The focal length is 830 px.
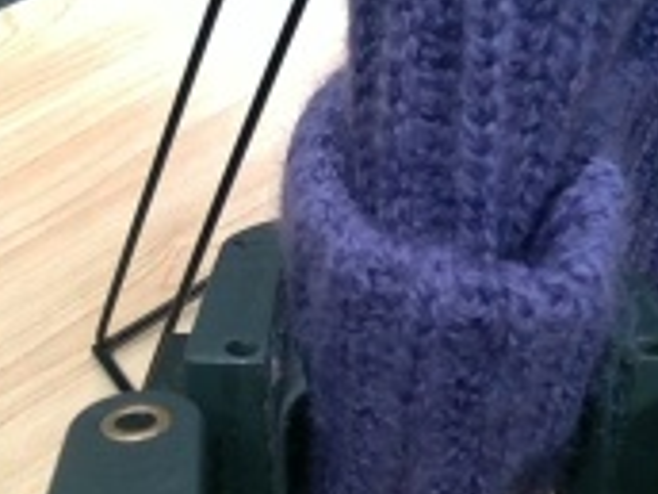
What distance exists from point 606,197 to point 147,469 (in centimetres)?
4.5

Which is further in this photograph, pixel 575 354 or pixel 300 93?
pixel 300 93

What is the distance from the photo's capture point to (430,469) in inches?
3.03

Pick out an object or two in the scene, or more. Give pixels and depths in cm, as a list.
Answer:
- folded brim [453,358]: 7.0 cm

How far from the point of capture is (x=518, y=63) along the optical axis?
0.209 ft

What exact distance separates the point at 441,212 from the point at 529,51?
15 millimetres

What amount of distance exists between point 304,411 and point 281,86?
12.31 inches

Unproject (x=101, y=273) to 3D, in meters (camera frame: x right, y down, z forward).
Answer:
(-0.088, 0.010, 0.320)

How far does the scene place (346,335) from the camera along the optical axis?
73 mm

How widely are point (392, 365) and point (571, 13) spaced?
0.032m

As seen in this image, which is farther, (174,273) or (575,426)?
(174,273)

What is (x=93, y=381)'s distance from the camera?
294 mm

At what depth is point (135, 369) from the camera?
0.294m

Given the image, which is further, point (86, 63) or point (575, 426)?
point (86, 63)

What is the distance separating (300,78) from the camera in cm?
38.4

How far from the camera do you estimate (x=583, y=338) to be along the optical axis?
0.228 ft

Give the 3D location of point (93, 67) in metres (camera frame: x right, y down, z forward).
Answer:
(-0.109, -0.084, 0.385)

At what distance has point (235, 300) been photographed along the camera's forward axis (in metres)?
0.083
